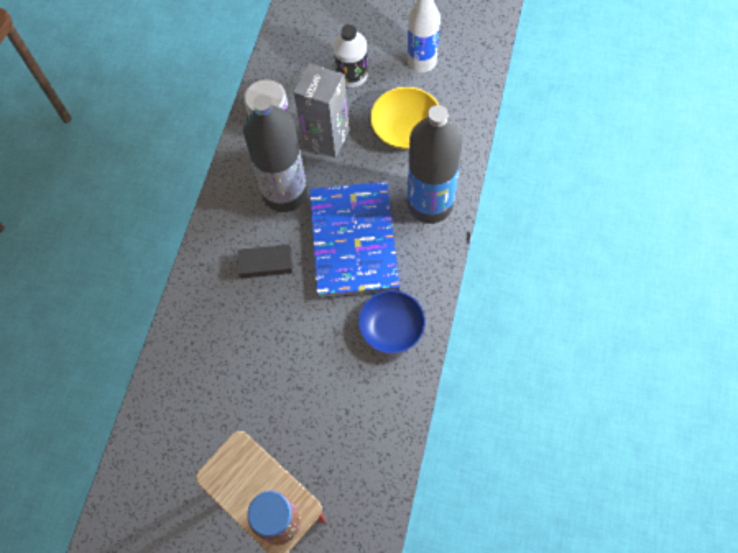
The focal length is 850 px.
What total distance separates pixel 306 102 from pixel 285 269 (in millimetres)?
303

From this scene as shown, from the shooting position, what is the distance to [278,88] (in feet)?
5.501

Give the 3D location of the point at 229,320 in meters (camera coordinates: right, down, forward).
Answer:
(-0.254, 0.079, 1.533)

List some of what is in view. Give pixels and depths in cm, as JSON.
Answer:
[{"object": "book", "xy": [354, 239], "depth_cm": 156.3}, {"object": "block", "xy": [265, 260], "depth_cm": 154.8}, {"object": "jar", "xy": [273, 517], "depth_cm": 111.1}, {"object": "bowl", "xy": [392, 321], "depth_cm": 152.0}]

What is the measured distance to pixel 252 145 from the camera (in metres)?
1.399

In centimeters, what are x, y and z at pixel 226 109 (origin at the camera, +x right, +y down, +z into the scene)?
(-41.8, -48.8, 244.1)

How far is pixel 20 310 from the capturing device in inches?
87.50

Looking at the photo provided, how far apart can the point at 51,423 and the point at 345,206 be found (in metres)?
1.039

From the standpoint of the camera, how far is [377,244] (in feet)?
5.110

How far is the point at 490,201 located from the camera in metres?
2.306

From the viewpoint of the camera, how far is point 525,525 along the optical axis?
199.5 cm

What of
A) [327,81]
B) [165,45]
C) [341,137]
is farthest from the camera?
[165,45]

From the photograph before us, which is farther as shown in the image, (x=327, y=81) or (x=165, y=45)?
(x=165, y=45)

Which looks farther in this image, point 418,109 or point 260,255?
point 418,109

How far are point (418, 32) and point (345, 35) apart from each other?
139 millimetres

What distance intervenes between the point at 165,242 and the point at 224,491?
118.1 cm

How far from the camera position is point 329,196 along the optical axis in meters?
1.597

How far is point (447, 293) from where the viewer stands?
1.542 m
